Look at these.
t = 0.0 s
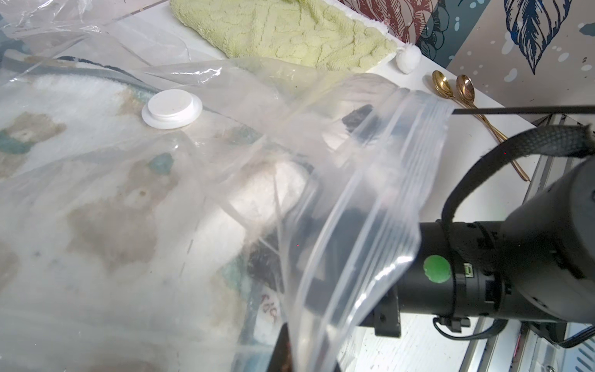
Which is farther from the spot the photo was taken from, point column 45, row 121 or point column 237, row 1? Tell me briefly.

Point column 237, row 1, by depth.

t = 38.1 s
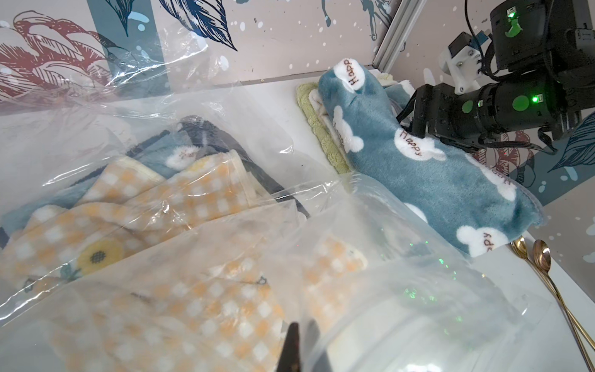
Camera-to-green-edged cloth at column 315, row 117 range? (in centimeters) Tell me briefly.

The depth is 49.2 centimeters.

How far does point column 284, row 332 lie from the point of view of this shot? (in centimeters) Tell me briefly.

It's roughly 26.1 centimeters from the lens.

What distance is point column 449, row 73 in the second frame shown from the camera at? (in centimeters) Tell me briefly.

Roughly 36.0 centimeters from the viewpoint.

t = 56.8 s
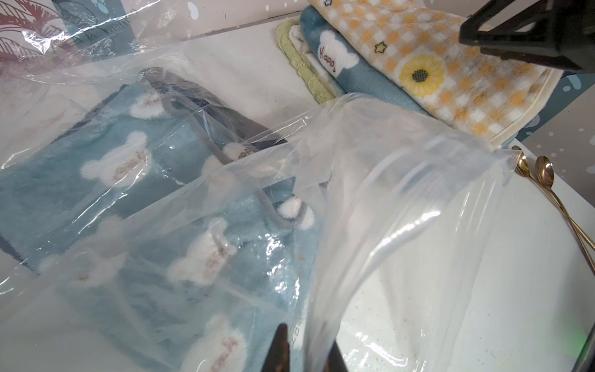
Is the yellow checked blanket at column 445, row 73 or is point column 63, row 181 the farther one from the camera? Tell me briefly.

The yellow checked blanket at column 445, row 73 is deeper.

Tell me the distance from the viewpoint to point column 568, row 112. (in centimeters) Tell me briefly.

It's roughly 48.8 centimeters from the lens.

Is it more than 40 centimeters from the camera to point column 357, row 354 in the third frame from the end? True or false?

False

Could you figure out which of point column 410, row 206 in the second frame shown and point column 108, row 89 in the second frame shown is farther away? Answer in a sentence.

Point column 108, row 89 in the second frame shown lies farther out.

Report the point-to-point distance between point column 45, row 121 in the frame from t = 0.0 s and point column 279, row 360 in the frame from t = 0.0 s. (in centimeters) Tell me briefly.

My estimate is 24.2 centimeters.

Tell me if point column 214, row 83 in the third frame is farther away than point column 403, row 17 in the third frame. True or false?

True

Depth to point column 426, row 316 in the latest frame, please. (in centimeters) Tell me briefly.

About 30.4 centimeters.

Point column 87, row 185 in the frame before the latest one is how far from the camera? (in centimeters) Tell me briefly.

Looks like 29.7 centimeters.

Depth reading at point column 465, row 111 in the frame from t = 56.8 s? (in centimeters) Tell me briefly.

Looks like 30.4 centimeters.

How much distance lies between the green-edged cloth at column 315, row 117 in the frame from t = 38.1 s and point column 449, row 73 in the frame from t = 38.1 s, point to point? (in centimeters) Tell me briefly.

~22.3 centimeters

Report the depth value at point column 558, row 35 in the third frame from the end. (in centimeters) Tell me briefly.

That's 44.2 centimeters.

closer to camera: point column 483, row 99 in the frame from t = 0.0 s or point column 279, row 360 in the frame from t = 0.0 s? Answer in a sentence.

Point column 279, row 360 in the frame from t = 0.0 s is the nearer one.

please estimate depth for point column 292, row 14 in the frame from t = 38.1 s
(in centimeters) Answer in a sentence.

Point column 292, row 14 in the frame from t = 38.1 s sits about 53.2 centimeters away.

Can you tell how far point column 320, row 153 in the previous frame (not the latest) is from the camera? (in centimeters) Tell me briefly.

Around 47.6 centimeters.

